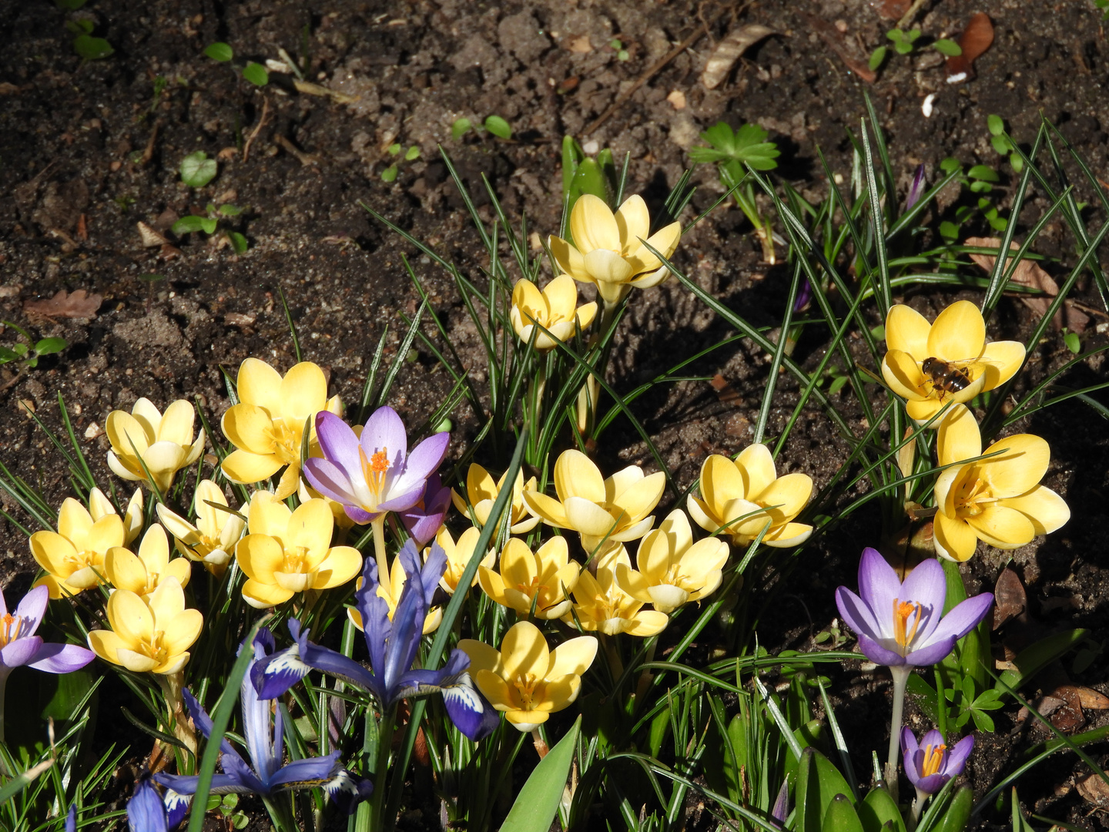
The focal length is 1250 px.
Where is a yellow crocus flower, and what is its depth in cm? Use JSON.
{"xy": [990, 491], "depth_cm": 39.0}
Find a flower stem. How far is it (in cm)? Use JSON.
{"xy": [896, 725], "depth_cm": 34.7}
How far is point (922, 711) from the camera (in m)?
0.42
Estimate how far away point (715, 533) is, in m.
0.36
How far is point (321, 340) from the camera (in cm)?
52.2
